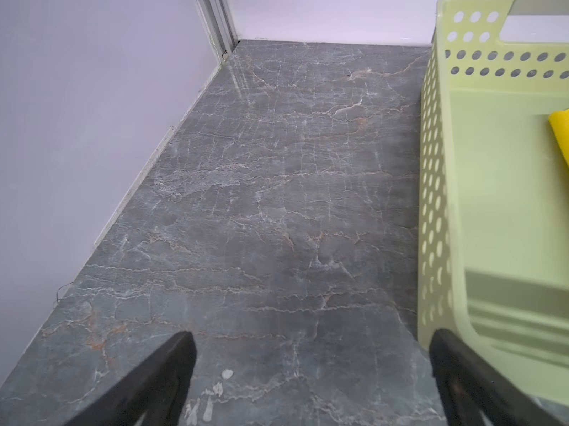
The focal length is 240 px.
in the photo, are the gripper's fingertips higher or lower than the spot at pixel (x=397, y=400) In the photo, the gripper's fingertips appear higher than the spot at pixel (x=397, y=400).
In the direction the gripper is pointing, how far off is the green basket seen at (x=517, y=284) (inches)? Roughly 2.7 inches ahead of the tips.
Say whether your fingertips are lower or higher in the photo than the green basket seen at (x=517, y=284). In the photo, the fingertips appear lower than the green basket seen at (x=517, y=284).
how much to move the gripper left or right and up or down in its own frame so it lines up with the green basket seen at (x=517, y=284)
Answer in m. The gripper should go 0.151 metres to the right and 0.034 metres down.
